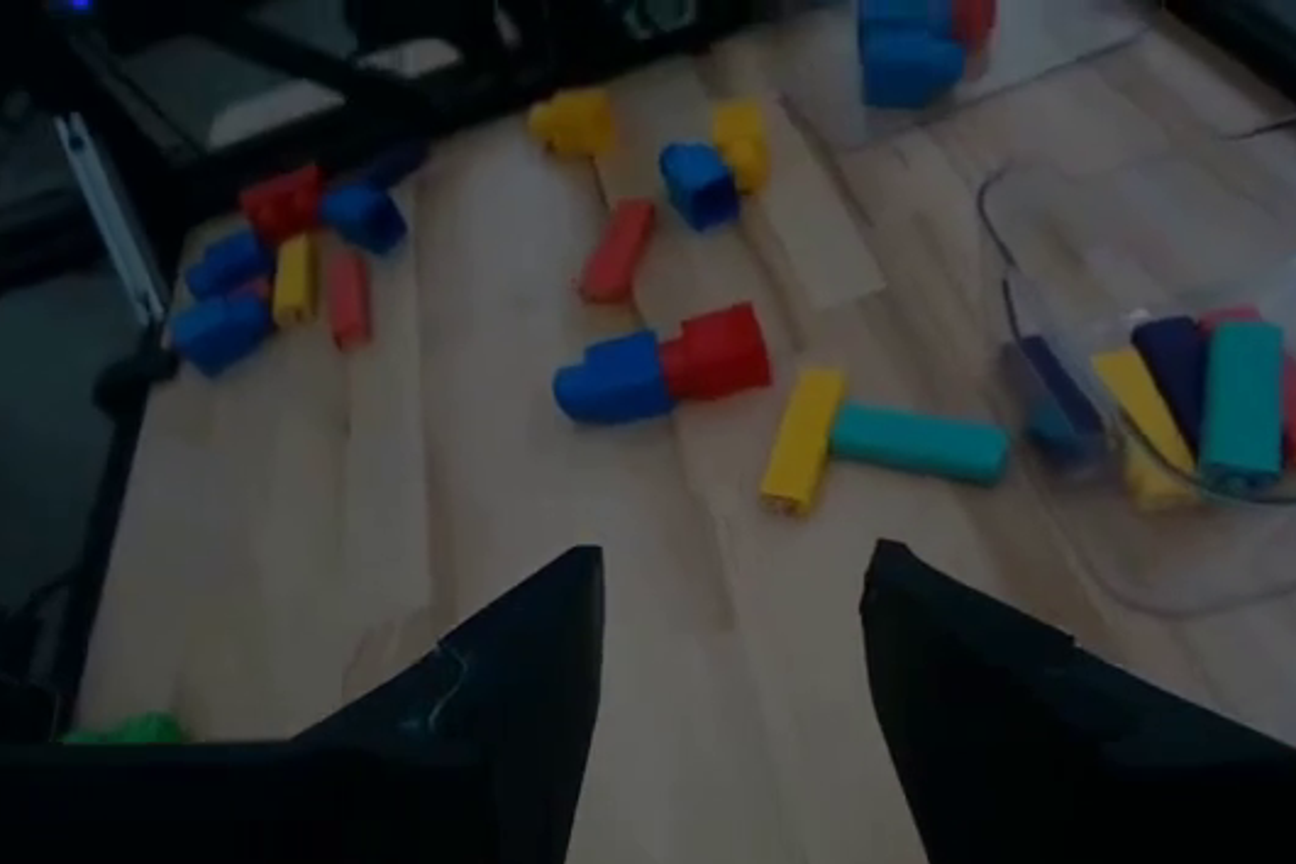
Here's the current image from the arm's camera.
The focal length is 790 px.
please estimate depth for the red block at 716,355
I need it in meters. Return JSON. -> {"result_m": 0.393}
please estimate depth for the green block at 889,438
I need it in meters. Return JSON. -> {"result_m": 0.362}
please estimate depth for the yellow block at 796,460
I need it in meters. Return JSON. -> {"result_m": 0.365}
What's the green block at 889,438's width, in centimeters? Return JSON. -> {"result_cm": 2.7}
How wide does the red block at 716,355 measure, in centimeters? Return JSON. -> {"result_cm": 5.2}
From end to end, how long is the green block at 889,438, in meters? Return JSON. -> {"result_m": 0.076}
